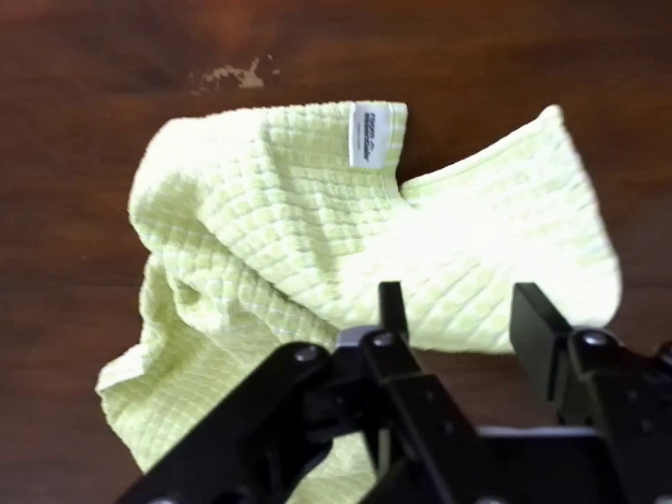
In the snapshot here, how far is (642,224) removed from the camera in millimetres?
322

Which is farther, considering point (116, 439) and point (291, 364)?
point (116, 439)

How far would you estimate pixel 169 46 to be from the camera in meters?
0.325

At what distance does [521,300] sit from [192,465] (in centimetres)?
10.7

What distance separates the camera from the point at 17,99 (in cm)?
35.6

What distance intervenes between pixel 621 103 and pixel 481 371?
21.1 centimetres

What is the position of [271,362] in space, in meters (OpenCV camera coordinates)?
(-0.014, 0.025, 0.116)

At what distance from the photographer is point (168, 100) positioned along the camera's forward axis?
0.340 m

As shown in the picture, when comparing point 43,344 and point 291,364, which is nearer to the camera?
point 291,364

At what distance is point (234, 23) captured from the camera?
1.028ft

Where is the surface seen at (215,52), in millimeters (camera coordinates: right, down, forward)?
(-74, -123, 322)

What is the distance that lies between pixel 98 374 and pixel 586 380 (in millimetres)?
434

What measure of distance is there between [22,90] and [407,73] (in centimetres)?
25.4

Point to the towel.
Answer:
(292,203)

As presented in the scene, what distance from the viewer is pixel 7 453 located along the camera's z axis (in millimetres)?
503

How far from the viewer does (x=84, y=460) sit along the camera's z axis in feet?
1.617

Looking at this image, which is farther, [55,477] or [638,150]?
[55,477]

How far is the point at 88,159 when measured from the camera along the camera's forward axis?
0.367 metres
